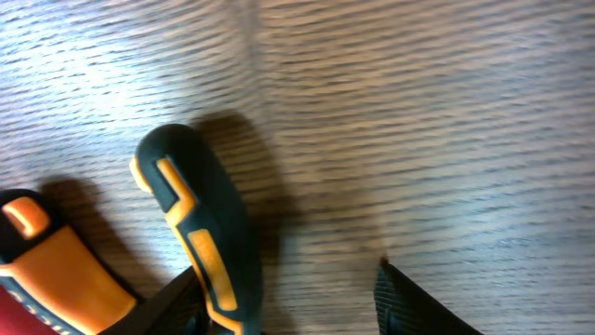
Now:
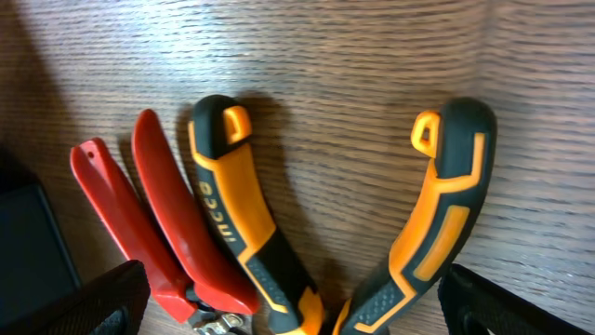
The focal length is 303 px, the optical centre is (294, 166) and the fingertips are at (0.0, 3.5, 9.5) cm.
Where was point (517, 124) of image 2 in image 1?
[316, 139]
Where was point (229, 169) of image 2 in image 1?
[38, 265]
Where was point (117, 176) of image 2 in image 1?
out of view
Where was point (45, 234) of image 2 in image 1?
out of view
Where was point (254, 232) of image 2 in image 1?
[98, 320]
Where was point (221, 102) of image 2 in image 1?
[3, 199]
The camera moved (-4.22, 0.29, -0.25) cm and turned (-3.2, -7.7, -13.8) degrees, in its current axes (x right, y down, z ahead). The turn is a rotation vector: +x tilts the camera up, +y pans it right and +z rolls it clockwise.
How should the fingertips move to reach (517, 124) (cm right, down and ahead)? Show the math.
In image 1: (316, 139)
Lens distortion: small
Corrected for the turn = (316, 139) rotated by (3.2, 7.7, 13.8) degrees = (366, 132)
Disparity in x = 366 - 517 = -151 px
Pixels from centre = 366 - 294 = 72 px
Depth = (focal length * move right - pixels from centre * move ahead) / disparity = (303 * (-4.22) - 72 * (-0.25)) / (-151) = (-1278.66 - (-18)) / (-151) = -1260.66 / (-151) = 8.3 cm
Right of the camera = (x - centre x) * depth / focal length = (517 - 294) * 8.3 / 303 = 6.1 cm
Down from the camera = (y - centre y) * depth / focal length = (124 - 166) * 8.3 / 303 = -1.2 cm
From the fingertips = (right, down, depth) - fingertips = (6.1, -1.2, 8.3) - (0.0, 3.5, 9.5) = (6.1, -4.7, -1.2) cm
Would closing now pinch that exact spot? no
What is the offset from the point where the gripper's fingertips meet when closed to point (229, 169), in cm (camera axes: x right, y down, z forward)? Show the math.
In image 1: (38, 265)
Lens distortion: small
Corrected for the turn = (38, 265) rotated by (3.2, 7.7, 13.8) degrees = (91, 186)
Disparity in x = 91 - 229 = -138 px
Pixels from centre = 91 - 294 = -203 px
Depth = (focal length * move right - pixels from centre * move ahead) / disparity = (303 * (-4.22) - (-203) * (-0.25)) / (-138) = (-1278.66 - 50.75) / (-138) = -1329.41 / (-138) = 9.6 cm
Right of the camera = (x - centre x) * depth / focal length = (229 - 294) * 9.6 / 303 = -2.1 cm
Down from the camera = (y - centre y) * depth / focal length = (169 - 166) * 9.6 / 303 = 0.1 cm
From the fingertips = (right, down, depth) - fingertips = (-2.1, 0.1, 9.6) - (0.0, 3.5, 9.5) = (-2.1, -3.4, 0.1) cm
Would closing now pinch that exact spot? no
